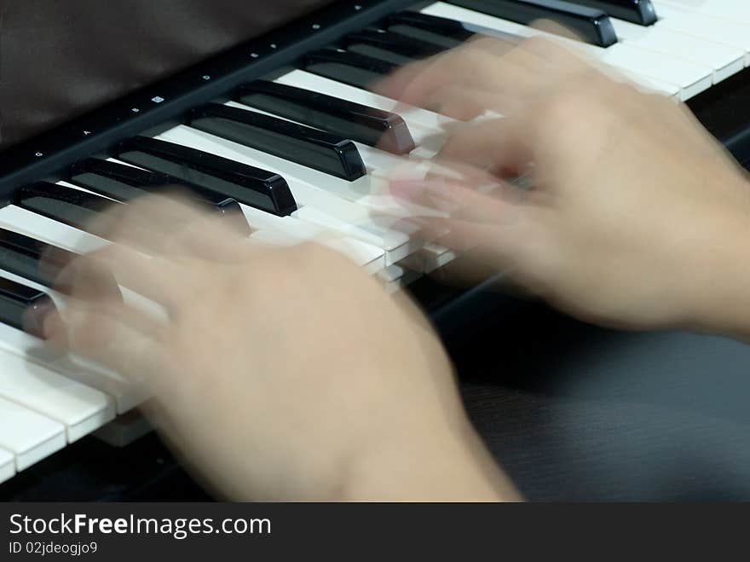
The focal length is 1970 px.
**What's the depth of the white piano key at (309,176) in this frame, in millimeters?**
~865 millimeters.

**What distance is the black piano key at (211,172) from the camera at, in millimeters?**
~852 millimeters.

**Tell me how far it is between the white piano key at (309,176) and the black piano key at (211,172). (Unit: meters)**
~0.044 meters.

